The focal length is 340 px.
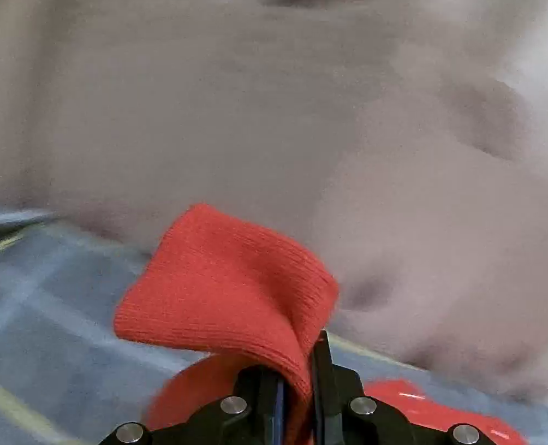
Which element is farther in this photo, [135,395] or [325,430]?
[135,395]

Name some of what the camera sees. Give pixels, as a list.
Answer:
- sleeve (224, 291)

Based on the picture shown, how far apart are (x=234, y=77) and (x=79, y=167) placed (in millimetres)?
198

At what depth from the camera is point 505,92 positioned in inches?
9.96

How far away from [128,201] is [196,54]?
17.3cm

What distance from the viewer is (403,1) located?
0.219m

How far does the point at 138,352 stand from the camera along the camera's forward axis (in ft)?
0.869

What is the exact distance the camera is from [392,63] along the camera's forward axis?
24.9 cm

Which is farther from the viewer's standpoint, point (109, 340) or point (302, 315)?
point (109, 340)

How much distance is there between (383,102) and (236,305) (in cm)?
23.8

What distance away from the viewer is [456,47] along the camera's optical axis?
0.782 feet

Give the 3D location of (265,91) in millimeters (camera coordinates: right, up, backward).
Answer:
(-8, 110, -269)

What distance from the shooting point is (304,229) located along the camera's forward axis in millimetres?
344

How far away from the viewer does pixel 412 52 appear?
24.3 cm

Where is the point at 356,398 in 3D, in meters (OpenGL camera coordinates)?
(0.021, -0.045, -0.077)

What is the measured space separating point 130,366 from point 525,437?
593mm

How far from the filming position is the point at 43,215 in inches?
13.52

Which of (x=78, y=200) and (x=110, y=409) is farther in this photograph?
(x=78, y=200)
